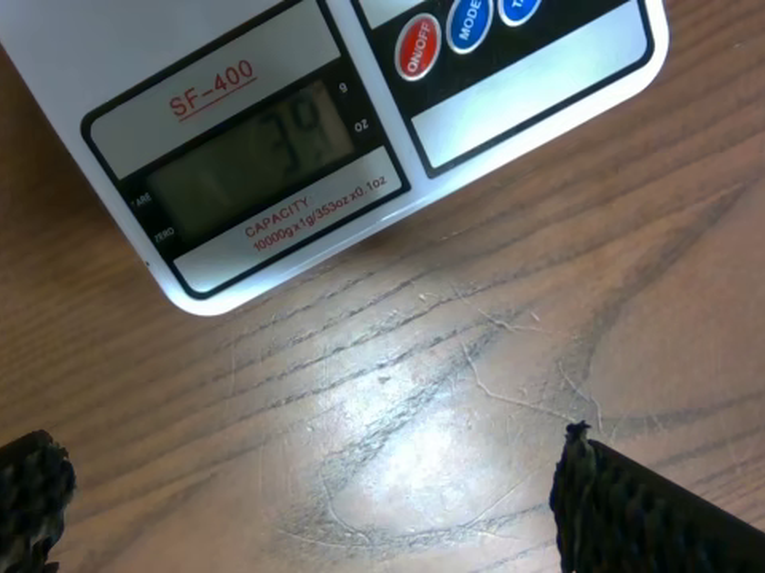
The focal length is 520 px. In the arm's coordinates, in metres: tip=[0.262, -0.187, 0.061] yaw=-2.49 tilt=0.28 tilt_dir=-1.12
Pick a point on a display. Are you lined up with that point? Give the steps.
Display: at (236, 172)
Spot straight below the gripper: (300, 349)
Offset right in the picture ≈ -0.017 m
Offset up in the picture ≈ 0.055 m
Picture right, in the arm's axes = (cos(yaw), sin(yaw)) = (cos(-2.49), sin(-2.49)) = (-0.795, -0.606)
Picture up, in the arm's axes = (-sin(yaw), cos(yaw)) = (0.606, -0.795)
Move = offset right × picture right + offset up × picture up = -0.017 × (-0.795, -0.606) + 0.055 × (0.606, -0.795) = (0.047, -0.033) m
Target = tip + move = (0.262, -0.187) + (0.047, -0.033) = (0.309, -0.220) m
Distance to move = √(0.047² + (-0.033)²) = 0.057 m
Lined up (within 0.02 m)? 0.057 ≥ 0.02, so no
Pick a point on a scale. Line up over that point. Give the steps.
Scale: at (268, 121)
Spot straight below the gripper: (300, 349)
Offset right in the picture ≈ -0.009 m
Offset up in the picture ≈ 0.067 m
Picture right, in the arm's axes = (cos(yaw), sin(yaw)) = (cos(-2.49), sin(-2.49)) = (-0.795, -0.606)
Picture up, in the arm's axes = (-sin(yaw), cos(yaw)) = (0.606, -0.795)
Move = offset right × picture right + offset up × picture up = -0.009 × (-0.795, -0.606) + 0.067 × (0.606, -0.795) = (0.048, -0.048) m
Target = tip + move = (0.262, -0.187) + (0.048, -0.048) = (0.310, -0.235) m
Distance to move = √(0.048² + (-0.048)²) = 0.068 m
Lined up before the move (within 0.02 m)? 0.068 ≥ 0.02, so no
